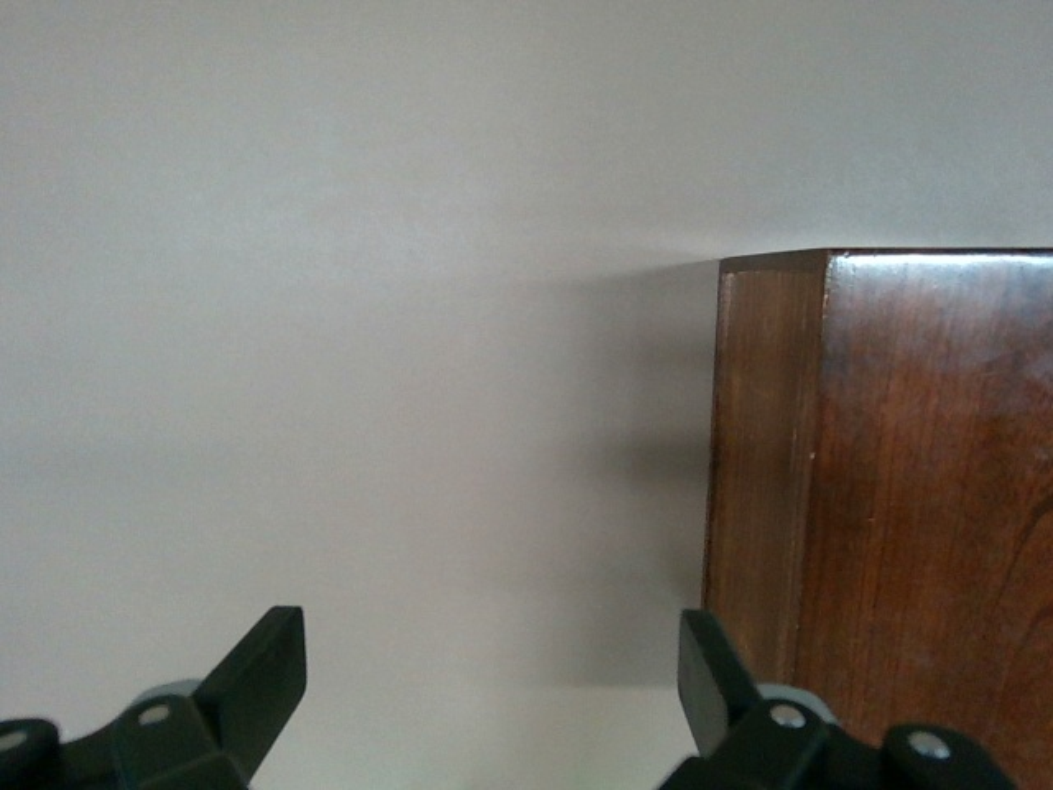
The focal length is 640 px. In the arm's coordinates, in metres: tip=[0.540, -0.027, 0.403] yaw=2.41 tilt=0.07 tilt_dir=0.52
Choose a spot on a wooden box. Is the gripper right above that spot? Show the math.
Wooden box: at (879, 552)
Spot straight below the gripper: (530, 402)
Offset right in the picture ≈ 0.207 m
Offset up in the picture ≈ -0.059 m
Picture right, in the arm's axes = (cos(yaw), sin(yaw)) = (cos(2.41), sin(2.41)) = (-0.744, 0.668)
Picture up, in the arm's axes = (-sin(yaw), cos(yaw)) = (-0.668, -0.744)
Move = offset right * picture right + offset up * picture up = 0.207 * (-0.744, 0.668) + (-0.059) * (-0.668, -0.744) = (-0.115, 0.182) m
Goal = tip + move = (0.540, -0.027) + (-0.115, 0.182) = (0.425, 0.155) m
Length of the move = sqrt((-0.115)^2 + 0.182^2) = 0.215 m
Lined up (within 0.02 m)? 0.215 >= 0.02, so no
